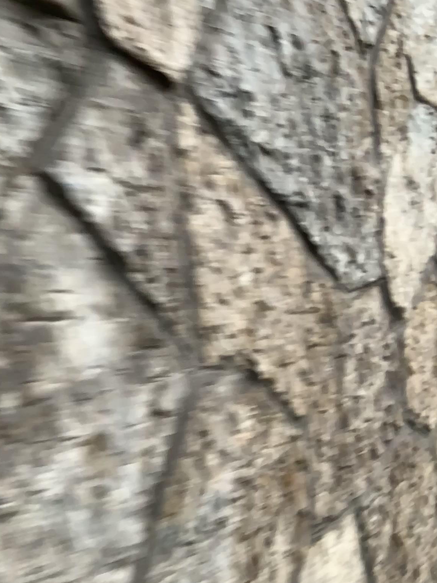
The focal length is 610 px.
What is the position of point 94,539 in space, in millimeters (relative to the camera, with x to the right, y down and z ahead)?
(-126, 250, 627)

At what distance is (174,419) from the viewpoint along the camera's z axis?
0.72m

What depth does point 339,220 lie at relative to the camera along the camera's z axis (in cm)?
102

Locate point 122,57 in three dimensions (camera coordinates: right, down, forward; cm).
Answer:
(-11, -26, 67)

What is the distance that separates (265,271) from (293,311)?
0.29 ft

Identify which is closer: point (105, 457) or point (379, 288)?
point (105, 457)

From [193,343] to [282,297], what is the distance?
0.19 metres

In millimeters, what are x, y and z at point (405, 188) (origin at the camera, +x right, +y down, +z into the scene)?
(378, -208, 1249)

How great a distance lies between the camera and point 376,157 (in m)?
1.14

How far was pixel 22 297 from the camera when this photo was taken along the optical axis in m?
0.57

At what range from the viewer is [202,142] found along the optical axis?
770 millimetres

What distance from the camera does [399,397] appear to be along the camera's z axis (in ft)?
3.96

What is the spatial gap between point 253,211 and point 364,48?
1.58 feet

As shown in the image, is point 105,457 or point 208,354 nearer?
point 105,457

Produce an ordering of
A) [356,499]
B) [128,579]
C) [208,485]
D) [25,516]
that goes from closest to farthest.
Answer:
[25,516]
[128,579]
[208,485]
[356,499]

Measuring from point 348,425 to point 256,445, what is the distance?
26 cm

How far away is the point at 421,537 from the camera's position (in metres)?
1.29

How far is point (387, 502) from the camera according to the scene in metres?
1.16

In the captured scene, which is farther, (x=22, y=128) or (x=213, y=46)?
(x=213, y=46)

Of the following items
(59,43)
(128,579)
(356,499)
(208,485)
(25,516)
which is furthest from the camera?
(356,499)

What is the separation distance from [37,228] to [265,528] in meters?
0.53

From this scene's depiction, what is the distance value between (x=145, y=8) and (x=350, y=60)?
0.51 meters

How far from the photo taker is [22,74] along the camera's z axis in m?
0.58
